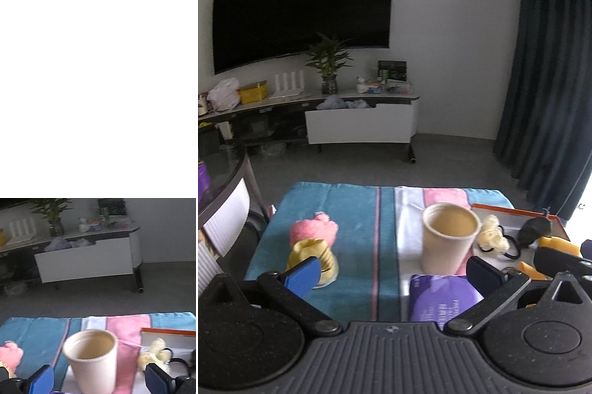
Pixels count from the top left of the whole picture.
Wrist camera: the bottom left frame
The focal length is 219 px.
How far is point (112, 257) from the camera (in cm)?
120.6
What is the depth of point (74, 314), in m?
1.32
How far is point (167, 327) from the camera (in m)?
0.50
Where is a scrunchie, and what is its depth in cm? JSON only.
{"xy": [152, 352], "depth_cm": 38.1}
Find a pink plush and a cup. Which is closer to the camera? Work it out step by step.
Pink plush: pixel (6, 352), depth ≈ 43.7 cm
Cup: pixel (93, 361), depth ≈ 30.3 cm
Depths: 30.3 < 43.7
Closer to the camera: cup
